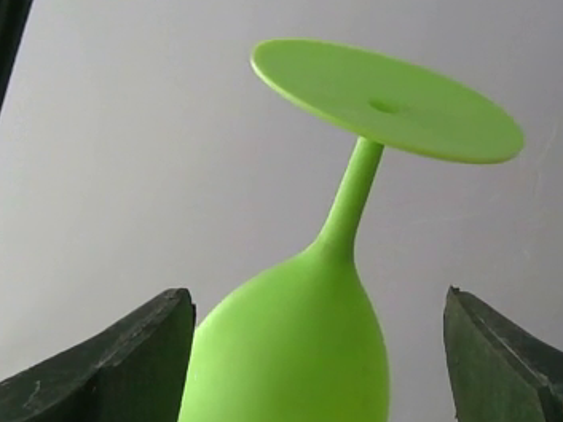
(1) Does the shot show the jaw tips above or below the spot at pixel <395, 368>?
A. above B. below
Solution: A. above
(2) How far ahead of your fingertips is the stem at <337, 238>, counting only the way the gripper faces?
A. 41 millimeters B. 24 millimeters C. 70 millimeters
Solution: A. 41 millimeters
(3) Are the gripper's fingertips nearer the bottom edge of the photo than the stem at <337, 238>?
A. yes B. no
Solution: A. yes
